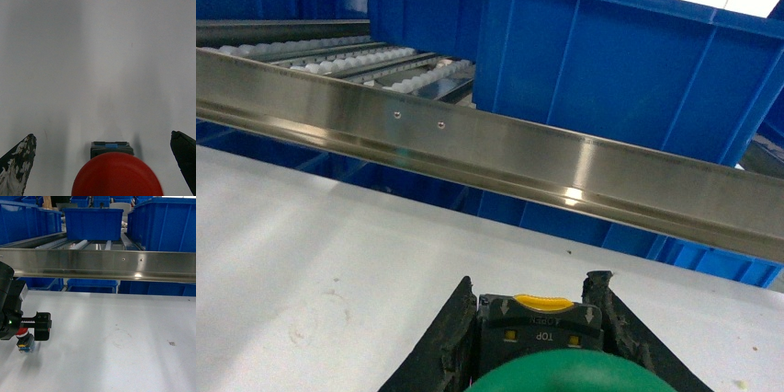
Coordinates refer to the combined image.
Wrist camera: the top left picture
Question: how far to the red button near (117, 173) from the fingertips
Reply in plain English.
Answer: The separation between the fingertips and the red button near (117, 173) measures 2.6 centimetres.

